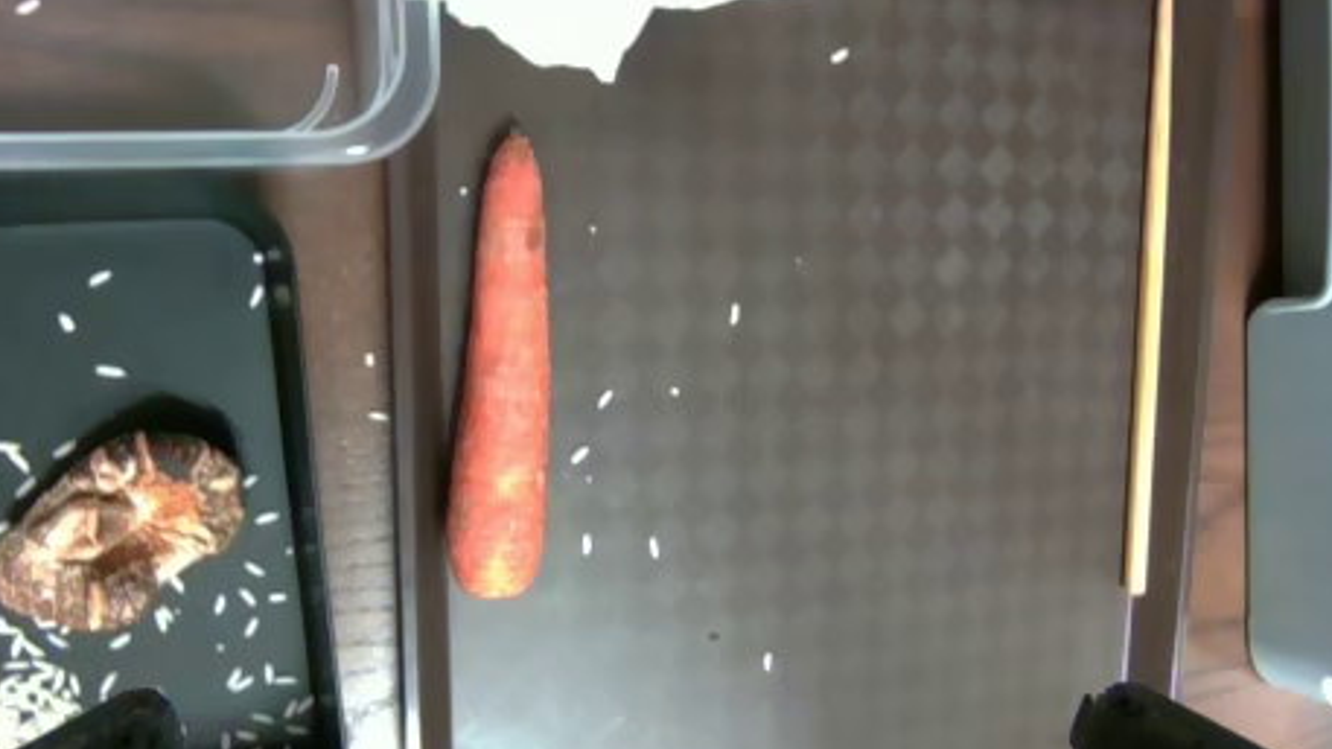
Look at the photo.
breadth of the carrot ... 2.5 cm
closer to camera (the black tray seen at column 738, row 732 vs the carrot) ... the carrot
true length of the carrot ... 13.7 cm
